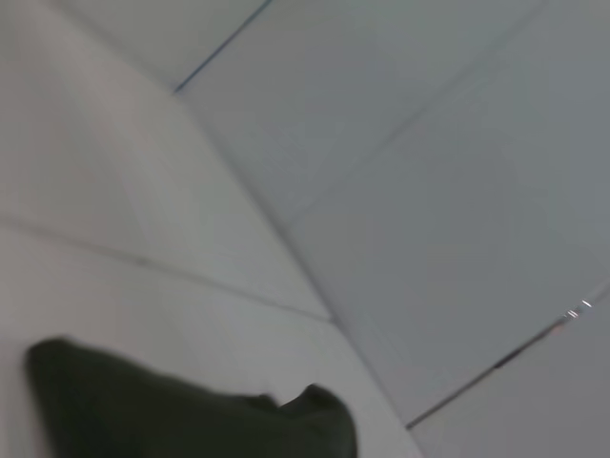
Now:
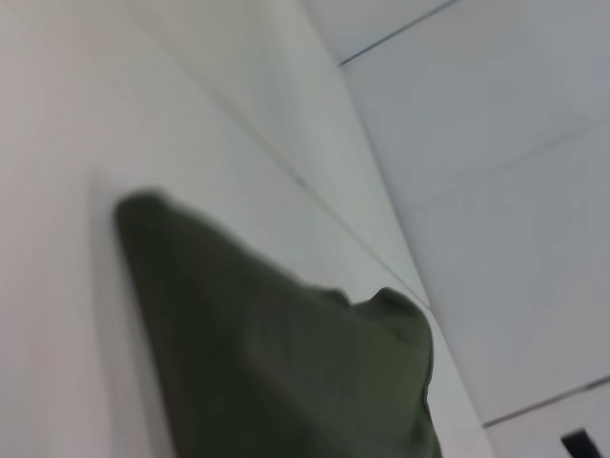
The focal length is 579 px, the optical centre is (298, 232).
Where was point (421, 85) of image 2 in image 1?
[270, 92]
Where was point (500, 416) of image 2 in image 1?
[422, 413]
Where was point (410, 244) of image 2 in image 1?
[298, 259]
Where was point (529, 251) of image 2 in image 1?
[410, 241]
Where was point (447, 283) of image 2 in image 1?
[342, 291]
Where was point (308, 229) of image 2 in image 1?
[165, 314]
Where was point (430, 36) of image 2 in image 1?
[267, 40]
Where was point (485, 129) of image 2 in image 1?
[342, 126]
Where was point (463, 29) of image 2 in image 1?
[298, 27]
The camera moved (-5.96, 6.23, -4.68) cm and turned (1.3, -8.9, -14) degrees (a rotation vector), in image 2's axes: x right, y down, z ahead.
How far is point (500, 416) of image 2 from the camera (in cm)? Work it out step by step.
Match in image 1: (422, 413)
Lens distortion: small
Without the rotation = (422, 413) rotated by (-1.3, 8.9, 14) degrees = (468, 472)
Shift in y = 472 - 416 = 56 px
Pixels from centre = 472 - 232 = 240 px
Depth = (focal length * move down - pixels from centre * move ahead) / shift = (579 * 6.23 - 240 * (-4.68)) / 56 = (3607.17 - (-1123.2)) / 56 = 4730.37 / 56 = 84.5 cm
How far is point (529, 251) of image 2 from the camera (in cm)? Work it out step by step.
Match in image 1: (410, 241)
Lens distortion: small
Without the rotation = (410, 241) rotated by (-1.3, 8.9, 14) degrees = (499, 294)
Shift in y = 294 - 251 = 43 px
Pixels from centre = 294 - 232 = 62 px
Depth = (focal length * move down - pixels from centre * move ahead) / shift = (579 * 6.23 - 62 * (-4.68)) / 43 = (3607.17 - (-290.16)) / 43 = 3897.33 / 43 = 90.6 cm
